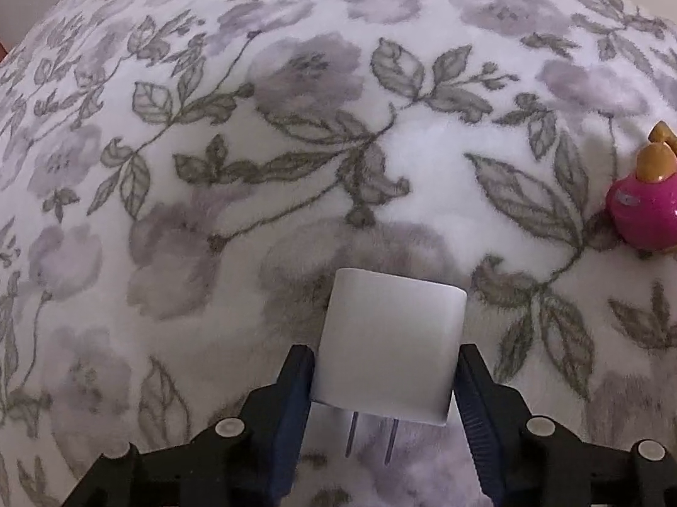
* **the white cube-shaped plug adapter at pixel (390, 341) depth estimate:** 109 millimetres
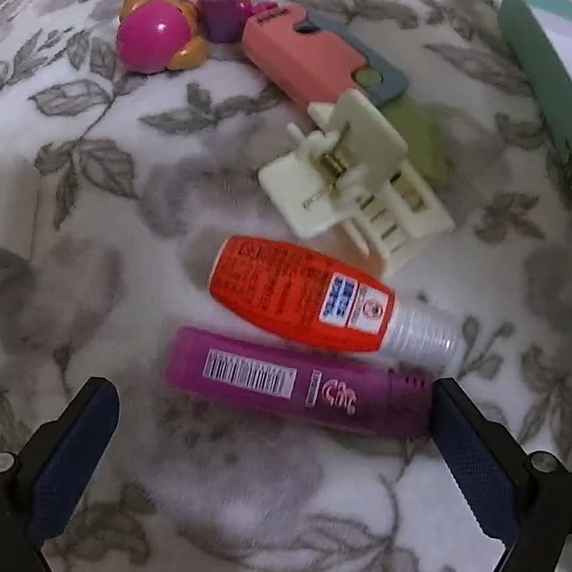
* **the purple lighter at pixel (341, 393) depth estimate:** 107 millimetres
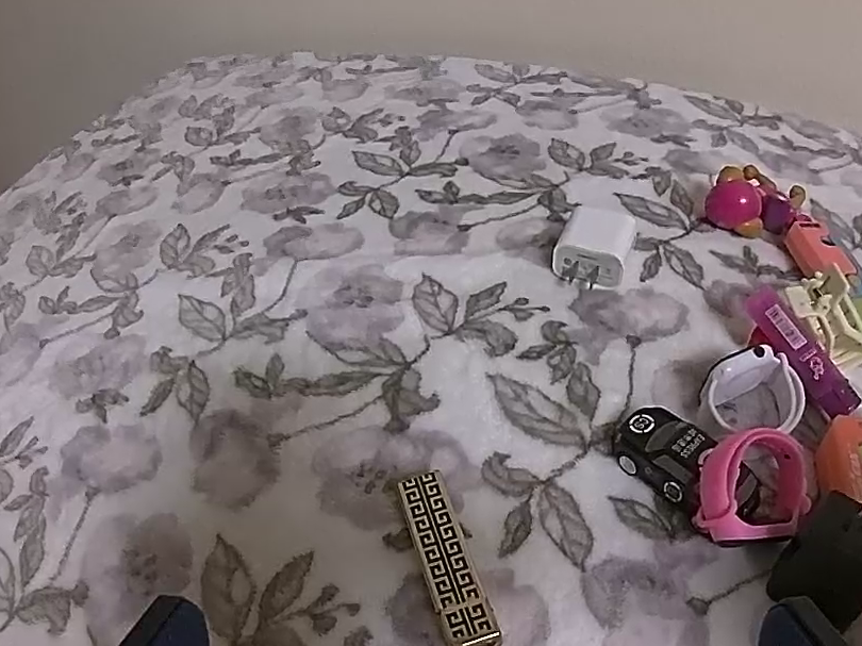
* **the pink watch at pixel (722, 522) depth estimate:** 244 millimetres
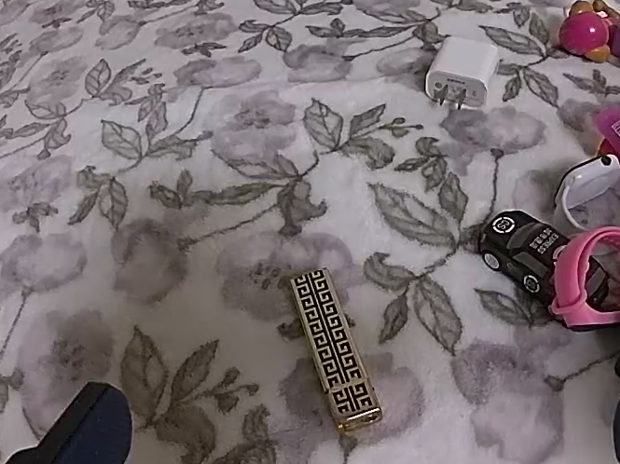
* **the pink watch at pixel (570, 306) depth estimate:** 247 millimetres
